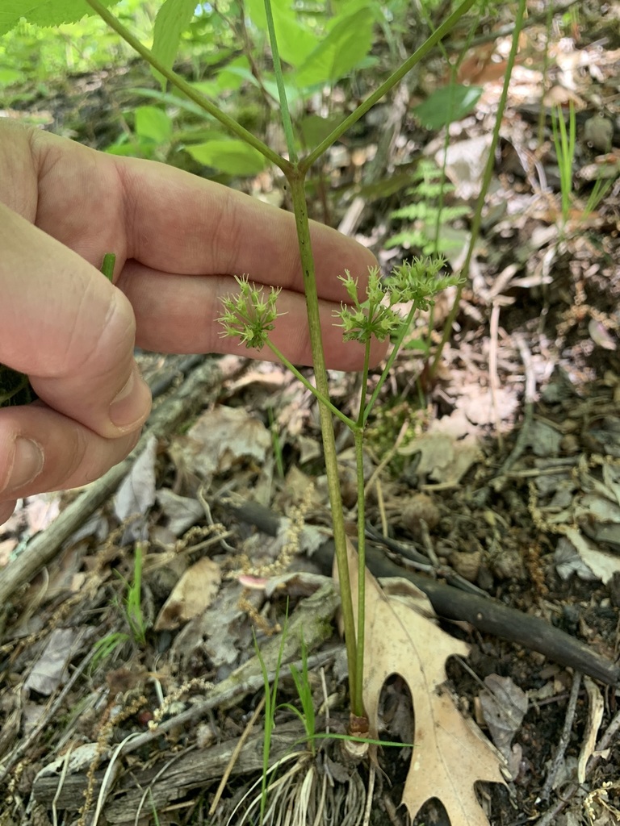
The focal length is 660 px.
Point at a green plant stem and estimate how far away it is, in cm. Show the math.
Pixel: (324, 427)
Edges: (296, 172), (358, 713)
Span in the image = √((358 - 296)² + (713 - 172)²) = 545 px
True span ≈ 17.9 cm
Depth = focal length × true span / span in the image = 660 × 17.9 / 545 = 21.7 cm
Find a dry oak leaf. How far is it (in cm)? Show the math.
Pixel: (433, 703)
Edges: (348, 543), (472, 825)
Span in the image = √((472 - 348)² + (825 - 543)²) = 308 px
True span ≈ 11.2 cm
Depth = focal length × true span / span in the image = 660 × 11.2 / 308 = 24.0 cm
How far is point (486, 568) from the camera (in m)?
0.277
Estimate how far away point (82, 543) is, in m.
0.336
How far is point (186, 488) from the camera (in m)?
0.350
